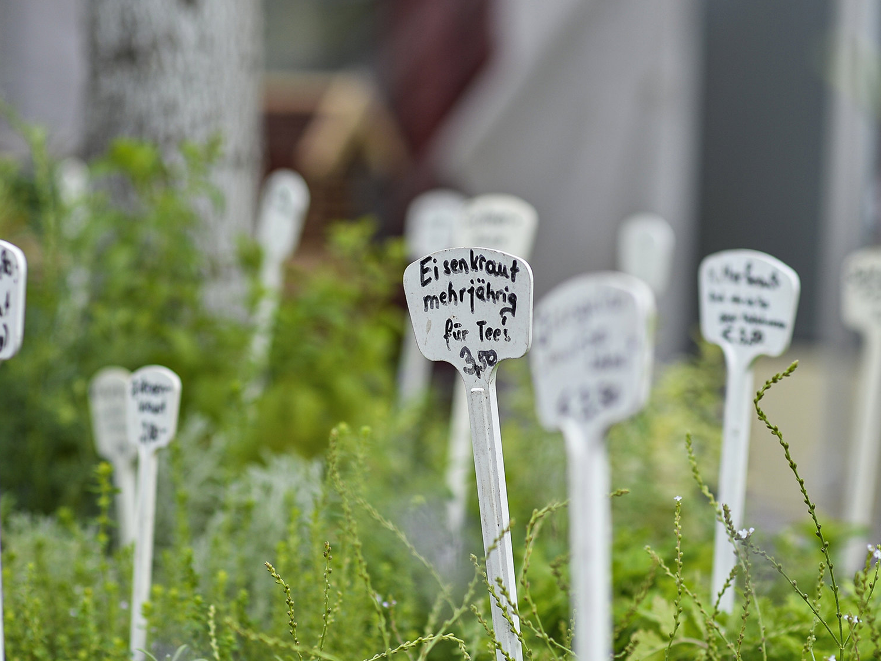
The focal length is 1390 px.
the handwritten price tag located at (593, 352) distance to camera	22.6 inches
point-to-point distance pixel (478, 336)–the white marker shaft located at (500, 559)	4.3 inches
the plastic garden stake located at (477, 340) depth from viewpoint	27.1 inches
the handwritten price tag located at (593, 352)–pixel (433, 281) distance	5.7 inches
